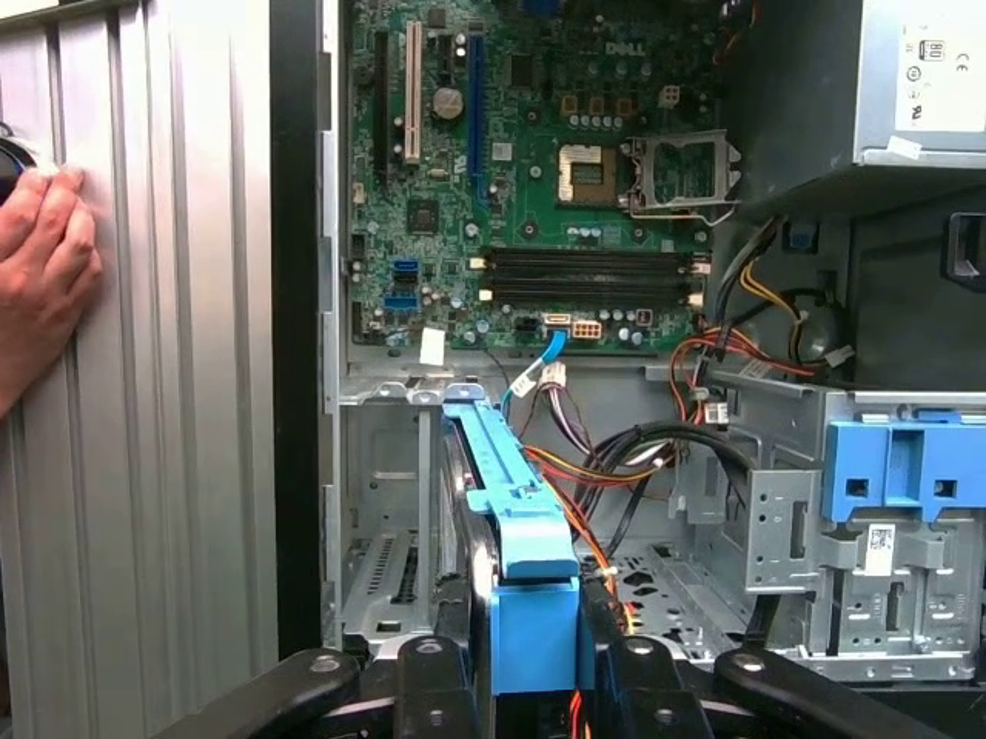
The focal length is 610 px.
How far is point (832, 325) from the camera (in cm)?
43.8
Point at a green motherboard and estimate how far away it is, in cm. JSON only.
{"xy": [539, 157], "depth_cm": 41.5}
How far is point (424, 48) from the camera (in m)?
0.403
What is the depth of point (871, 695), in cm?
29.2
